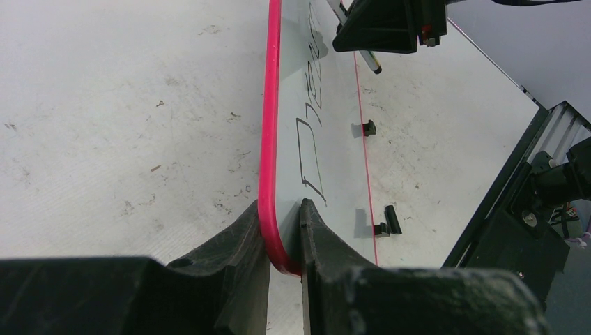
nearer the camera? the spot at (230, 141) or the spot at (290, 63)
the spot at (290, 63)
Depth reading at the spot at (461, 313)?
around 0.030 metres
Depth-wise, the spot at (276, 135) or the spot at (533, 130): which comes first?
the spot at (276, 135)
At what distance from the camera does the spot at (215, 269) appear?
around 0.063 metres
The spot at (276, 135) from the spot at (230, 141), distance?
around 0.283 metres
